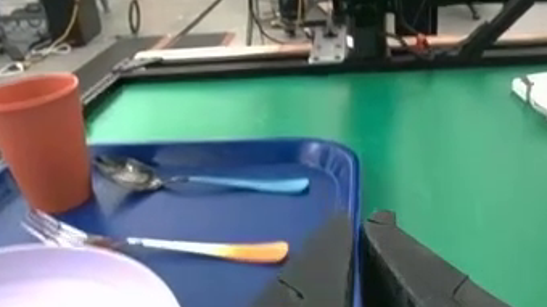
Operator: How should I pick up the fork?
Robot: Grip it by the handle, keeping clear of the pointed tines.
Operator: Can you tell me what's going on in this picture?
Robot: A gripper is positioned at the edge of a tray holding a cup, a spoon, a fork and part of a plate, with equipment and cables in the background.
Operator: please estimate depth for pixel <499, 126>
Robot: 473 millimeters.
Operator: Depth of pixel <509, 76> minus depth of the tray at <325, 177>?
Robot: 131 millimeters.
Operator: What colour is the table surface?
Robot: Bright green
